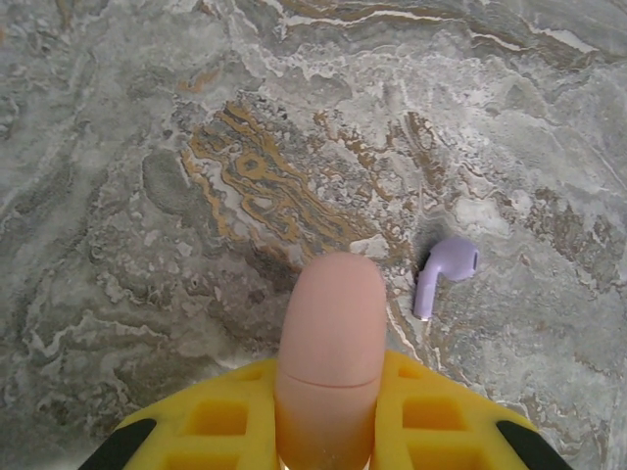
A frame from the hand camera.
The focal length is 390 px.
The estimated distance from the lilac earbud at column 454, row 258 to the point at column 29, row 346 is 4.8 in.
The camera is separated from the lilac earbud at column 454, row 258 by 5.3 in.
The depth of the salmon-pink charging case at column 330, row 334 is 2.7 in.
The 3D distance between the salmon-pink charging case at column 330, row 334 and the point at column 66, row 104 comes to 2.8 in.
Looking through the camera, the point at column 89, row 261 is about 3.3 in away.
